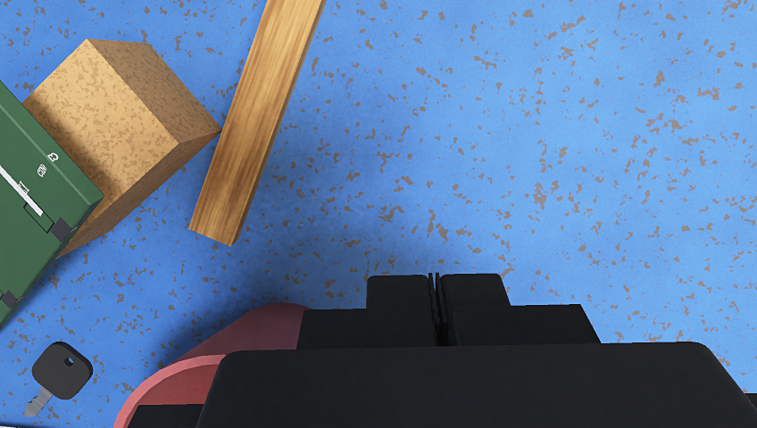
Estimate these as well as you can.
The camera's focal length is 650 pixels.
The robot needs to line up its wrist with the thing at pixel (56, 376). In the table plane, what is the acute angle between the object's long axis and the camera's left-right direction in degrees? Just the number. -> 49
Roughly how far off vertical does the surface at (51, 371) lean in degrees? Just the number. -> 90
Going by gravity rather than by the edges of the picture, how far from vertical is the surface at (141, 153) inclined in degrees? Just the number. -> 90
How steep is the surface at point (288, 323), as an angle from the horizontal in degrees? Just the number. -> 81
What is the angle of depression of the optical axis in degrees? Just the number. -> 76
